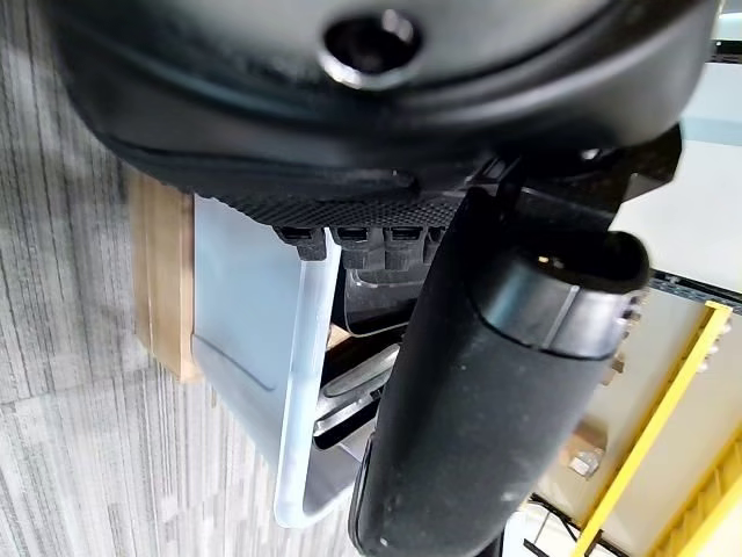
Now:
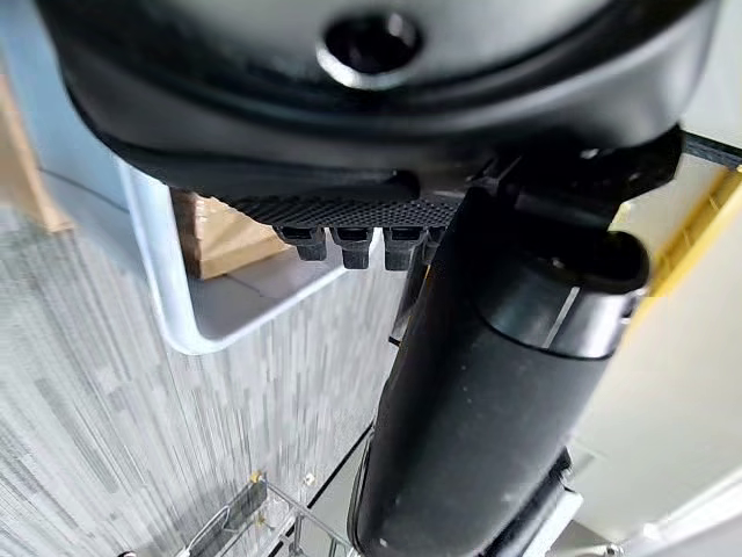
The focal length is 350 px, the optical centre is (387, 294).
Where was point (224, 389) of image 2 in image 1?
[266, 525]
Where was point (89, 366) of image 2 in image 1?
[158, 493]
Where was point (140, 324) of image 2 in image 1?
[213, 451]
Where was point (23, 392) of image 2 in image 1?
[95, 517]
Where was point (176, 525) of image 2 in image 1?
out of view
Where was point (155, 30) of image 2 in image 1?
on the gripper
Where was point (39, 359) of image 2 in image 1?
[120, 484]
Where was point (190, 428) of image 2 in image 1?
out of view
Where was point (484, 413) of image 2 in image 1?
on the gripper
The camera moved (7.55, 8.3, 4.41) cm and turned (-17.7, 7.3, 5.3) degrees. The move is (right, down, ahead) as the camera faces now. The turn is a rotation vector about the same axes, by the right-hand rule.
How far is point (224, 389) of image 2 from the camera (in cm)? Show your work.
Match in image 1: (266, 525)
Lens distortion: small
Without the rotation = (266, 525) rotated by (17.7, -7.3, -5.3) degrees = (250, 410)
Shift in x = 250 − 224 = 26 px
Pixels from centre = 250 − 387 = -137 px
Depth = (focal length × move right − pixels from centre × move ahead) ÷ shift = (350 × 7.55 − (-137) × 4.41) ÷ 26 = (2642.5 − (-604.17)) ÷ 26 = 3246.67 ÷ 26 = 124.9 cm
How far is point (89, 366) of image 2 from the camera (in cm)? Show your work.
Match in image 1: (158, 493)
Lens distortion: small
Without the rotation = (158, 493) rotated by (17.7, -7.3, -5.3) degrees = (138, 399)
Shift in x = 138 − 89 = 49 px
Pixels from centre = 138 − 387 = -249 px
Depth = (focal length × move right − pixels from centre × move ahead) ÷ shift = (350 × 7.55 − (-249) × 4.41) ÷ 49 = (2642.5 − (-1098.09)) ÷ 49 = 3740.59 ÷ 49 = 76.3 cm
